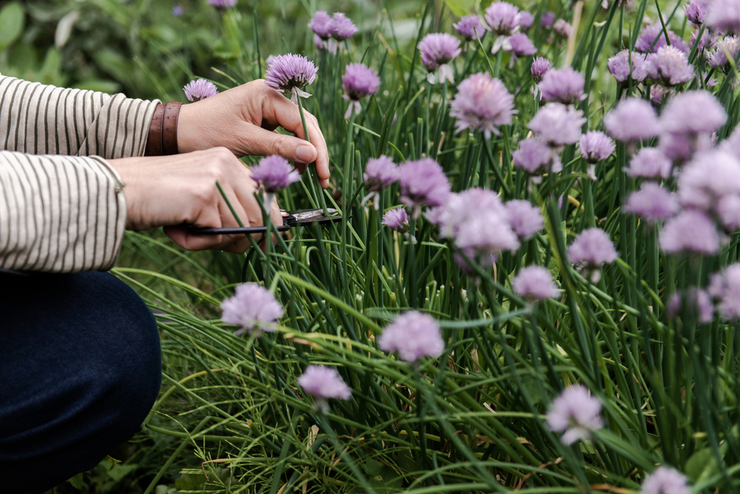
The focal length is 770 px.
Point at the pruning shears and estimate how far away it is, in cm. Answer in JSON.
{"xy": [285, 224], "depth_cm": 71.2}
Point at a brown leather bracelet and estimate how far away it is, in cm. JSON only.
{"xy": [163, 129], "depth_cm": 85.1}
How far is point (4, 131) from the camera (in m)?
0.843
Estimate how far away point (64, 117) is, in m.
0.854
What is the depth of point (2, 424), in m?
0.696
